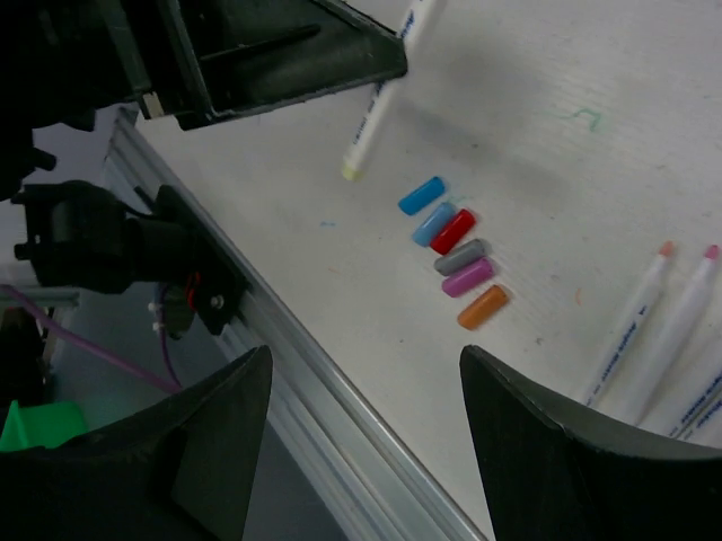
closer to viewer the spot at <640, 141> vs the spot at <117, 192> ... spot at <640, 141>
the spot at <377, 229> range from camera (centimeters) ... 32.0
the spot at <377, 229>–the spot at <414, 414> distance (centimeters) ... 13.1
